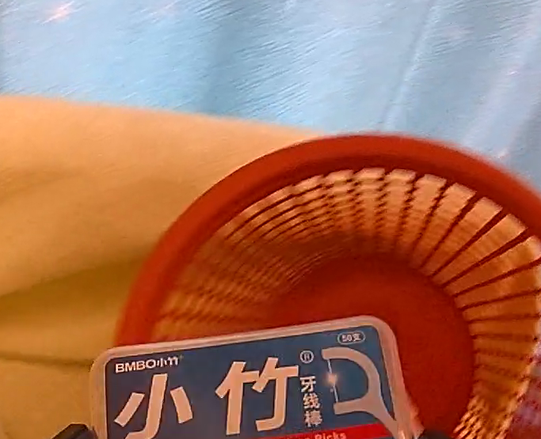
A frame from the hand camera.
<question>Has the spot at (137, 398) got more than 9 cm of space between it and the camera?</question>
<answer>Yes</answer>
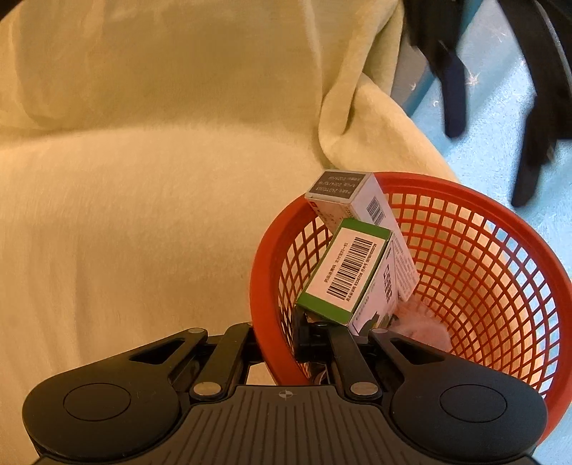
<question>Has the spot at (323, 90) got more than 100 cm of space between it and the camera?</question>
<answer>No</answer>
